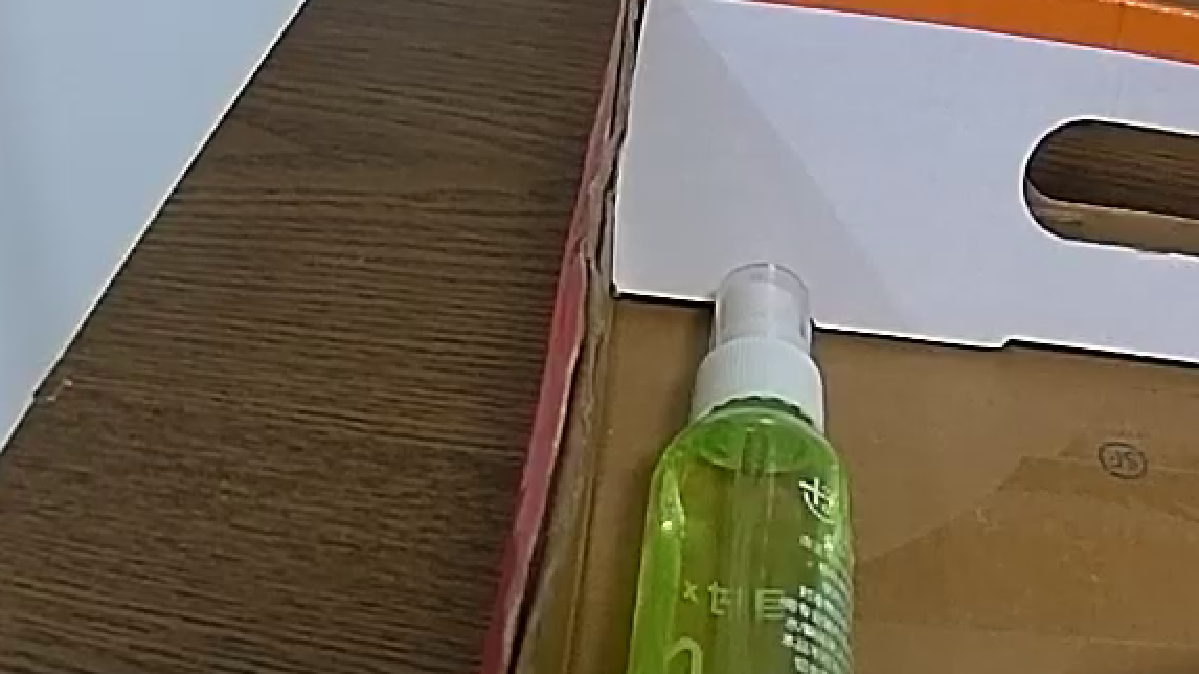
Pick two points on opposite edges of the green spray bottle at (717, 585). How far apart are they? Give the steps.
Actual size ≈ 3.1 cm
Edges: (640, 574), (850, 604)
Apparent size = √((850 - 640)² + (604 - 574)²) = 212 px
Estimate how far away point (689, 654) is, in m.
0.210
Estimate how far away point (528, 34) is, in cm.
39.3
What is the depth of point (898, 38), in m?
0.267
